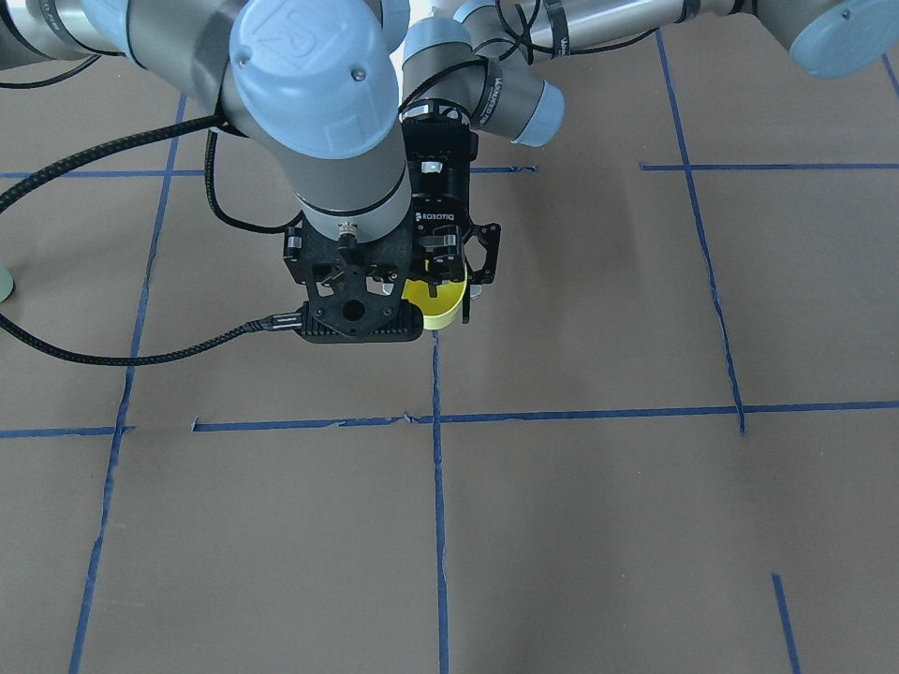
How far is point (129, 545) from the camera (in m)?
0.755
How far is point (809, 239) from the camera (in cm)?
97.5
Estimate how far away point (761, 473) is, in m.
0.822
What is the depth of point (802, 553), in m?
0.784
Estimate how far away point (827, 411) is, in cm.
86.1
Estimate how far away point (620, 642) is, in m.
0.736
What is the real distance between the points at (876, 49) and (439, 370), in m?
0.644
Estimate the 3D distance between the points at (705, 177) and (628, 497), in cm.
52.5
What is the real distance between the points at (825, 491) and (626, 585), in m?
0.286
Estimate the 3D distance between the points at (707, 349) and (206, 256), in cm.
71.5
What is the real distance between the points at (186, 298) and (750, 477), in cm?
78.4
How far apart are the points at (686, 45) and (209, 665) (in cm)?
117.1
